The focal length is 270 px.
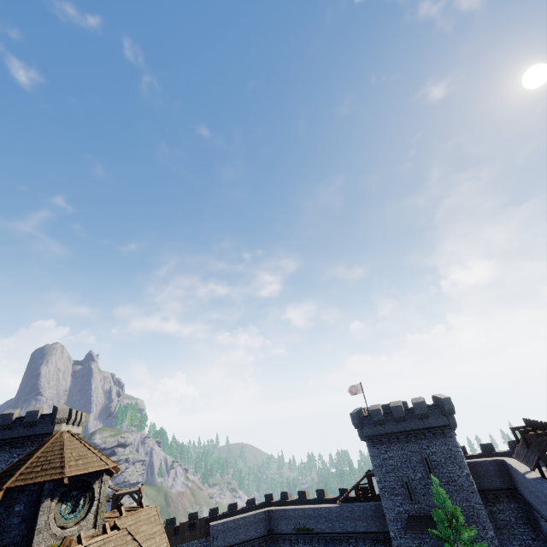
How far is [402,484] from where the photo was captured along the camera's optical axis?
31.0 m

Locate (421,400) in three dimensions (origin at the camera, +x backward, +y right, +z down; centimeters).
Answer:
(-3247, 1760, 1507)

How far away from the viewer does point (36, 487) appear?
13.4m

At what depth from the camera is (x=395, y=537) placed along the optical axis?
97.2ft

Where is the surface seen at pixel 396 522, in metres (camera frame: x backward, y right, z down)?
(-30.05, 13.47, 27.37)

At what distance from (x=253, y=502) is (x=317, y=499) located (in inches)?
398

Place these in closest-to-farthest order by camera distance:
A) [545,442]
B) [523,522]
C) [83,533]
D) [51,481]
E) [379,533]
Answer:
[83,533] < [51,481] < [545,442] < [523,522] < [379,533]

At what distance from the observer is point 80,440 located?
1650 centimetres

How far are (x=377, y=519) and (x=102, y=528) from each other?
110 ft

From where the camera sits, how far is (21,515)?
12.8 metres

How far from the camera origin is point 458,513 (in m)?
22.4

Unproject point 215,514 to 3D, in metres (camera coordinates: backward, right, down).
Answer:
(-40.38, -8.52, 35.52)

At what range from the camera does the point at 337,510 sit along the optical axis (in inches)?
1390

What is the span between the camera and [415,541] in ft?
94.5

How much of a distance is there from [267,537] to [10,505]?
3701cm

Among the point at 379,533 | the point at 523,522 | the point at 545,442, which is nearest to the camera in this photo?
the point at 545,442

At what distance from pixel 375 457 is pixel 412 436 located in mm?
5133

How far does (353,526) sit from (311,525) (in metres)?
5.56

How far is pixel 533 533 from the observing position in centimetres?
2725

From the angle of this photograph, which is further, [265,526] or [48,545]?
[265,526]

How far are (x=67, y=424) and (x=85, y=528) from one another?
2884cm

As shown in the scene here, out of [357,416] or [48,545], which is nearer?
[48,545]

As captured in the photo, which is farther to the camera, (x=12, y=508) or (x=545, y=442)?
(x=545, y=442)
